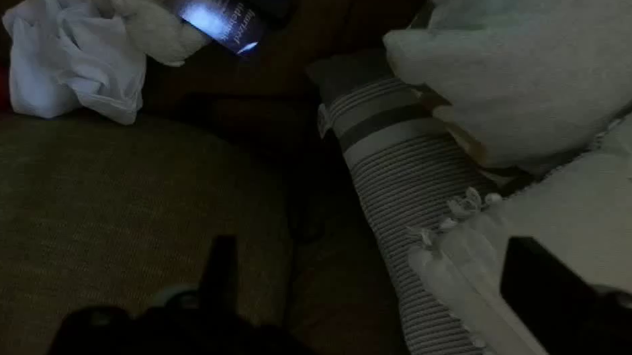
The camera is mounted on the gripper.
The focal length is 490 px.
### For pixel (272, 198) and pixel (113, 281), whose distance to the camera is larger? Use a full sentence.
As for pixel (272, 198) and pixel (113, 281), the farther away is pixel (272, 198).

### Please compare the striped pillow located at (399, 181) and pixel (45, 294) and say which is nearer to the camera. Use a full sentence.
Measured from the camera, the closer of the striped pillow located at (399, 181) and pixel (45, 294) is pixel (45, 294).

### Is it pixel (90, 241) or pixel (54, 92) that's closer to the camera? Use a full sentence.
Between pixel (90, 241) and pixel (54, 92), the lens is nearest to pixel (90, 241).

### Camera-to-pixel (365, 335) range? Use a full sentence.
The camera is separated from pixel (365, 335) by 25.5 in.

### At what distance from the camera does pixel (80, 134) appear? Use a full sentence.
The camera sees pixel (80, 134) at a depth of 27.1 in.

